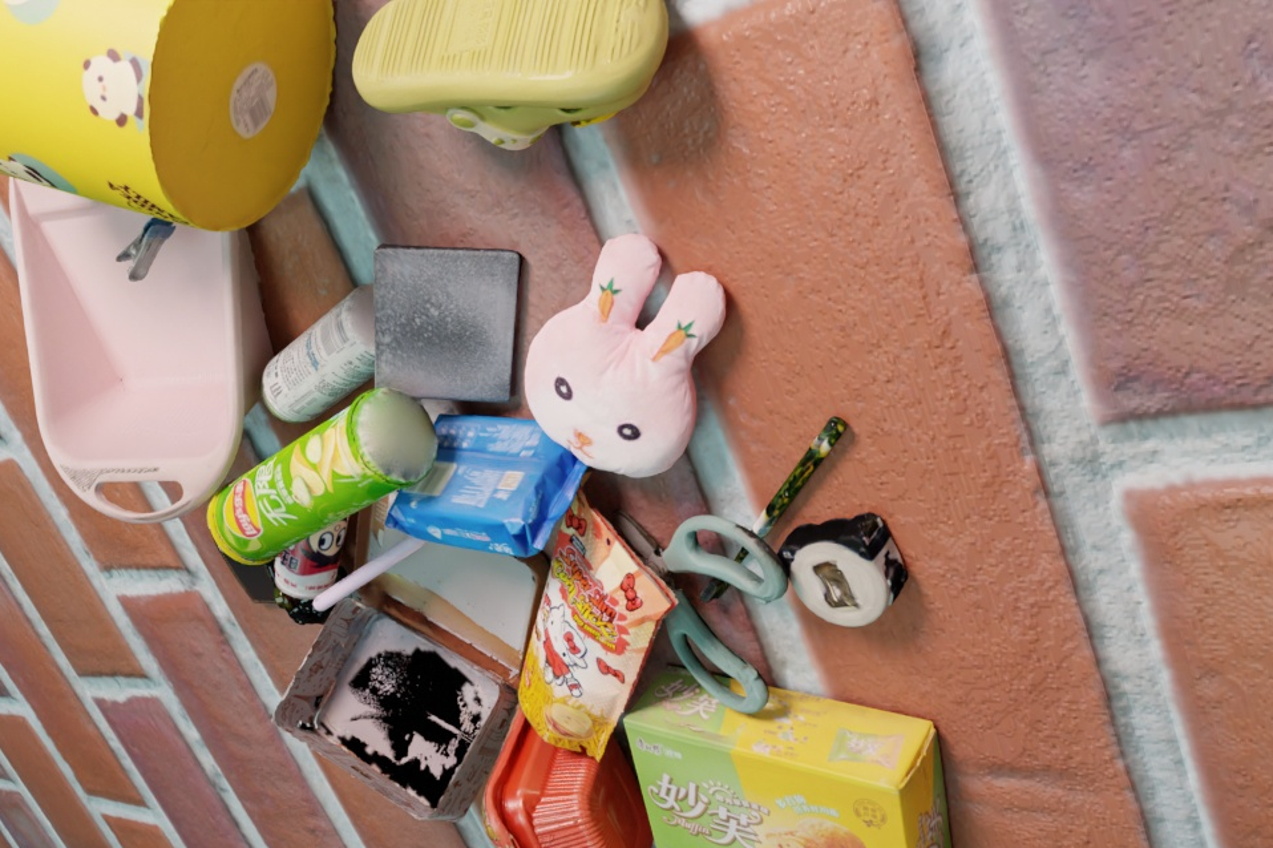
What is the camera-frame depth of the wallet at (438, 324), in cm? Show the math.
Edges: (447, 248), (447, 400)
True size parallel to the image plane ≈ 10.3 cm
Size in pixels = 400 − 248 = 152 px
Focal length ≈ 1220 px
Distance from the camera = focal length × true size / size in pixels = 1220 × 10.3 / 152 = 82.7 cm
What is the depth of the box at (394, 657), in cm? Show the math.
Edges: (532, 557), (423, 820)
True size parallel to the image plane ≈ 23.9 cm
Size in pixels = √((532 − 423)² + (820 − 557)²) = 285 px
Distance from the camera = focal length × true size / size in pixels = 1220 × 23.9 / 285 = 102.3 cm
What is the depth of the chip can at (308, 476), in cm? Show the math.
Edges: (210, 532), (428, 415)
True size parallel to the image plane ≈ 18.2 cm
Size in pixels = √((428 − 210)² + (532 − 415)²) = 247 px
Distance from the camera = focal length × true size / size in pixels = 1220 × 18.2 / 247 = 89.9 cm
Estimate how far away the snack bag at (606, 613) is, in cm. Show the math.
Edges: (626, 544), (538, 735)
True size parallel to the image plane ≈ 15.3 cm
Size in pixels = √((626 − 538)² + (735 − 544)²) = 210 px
Distance from the camera = focal length × true size / size in pixels = 1220 × 15.3 / 210 = 88.9 cm
